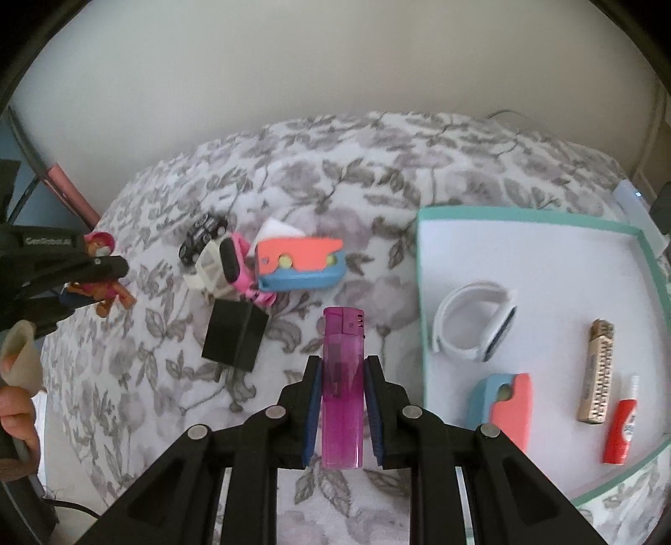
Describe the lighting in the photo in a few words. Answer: Soft, fairly even indoor lighting
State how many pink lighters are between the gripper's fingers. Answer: One
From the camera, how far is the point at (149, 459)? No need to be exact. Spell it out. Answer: Sixteen centimetres.
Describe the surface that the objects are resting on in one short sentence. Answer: The objects rest on a white fabric with a grey floral and leaf pattern, some of them on a white board or tray with a green edge.
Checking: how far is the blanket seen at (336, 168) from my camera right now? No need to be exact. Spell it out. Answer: Twenty-eight centimetres.
